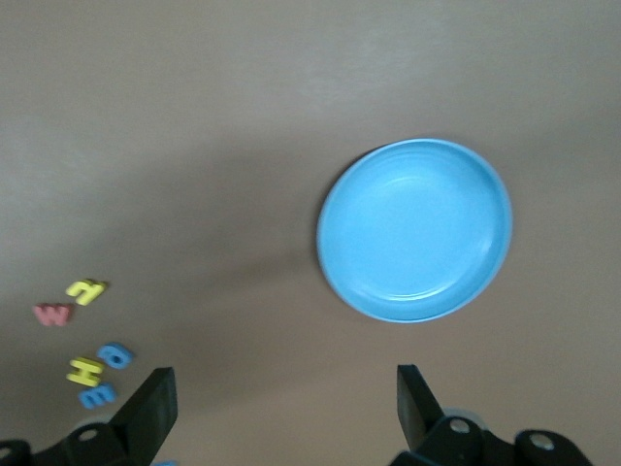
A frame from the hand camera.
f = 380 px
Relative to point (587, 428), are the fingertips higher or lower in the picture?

Higher.

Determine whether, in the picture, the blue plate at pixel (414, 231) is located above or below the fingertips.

Above.

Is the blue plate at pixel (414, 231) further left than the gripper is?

No.

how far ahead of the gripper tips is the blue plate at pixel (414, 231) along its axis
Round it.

Approximately 24 centimeters.

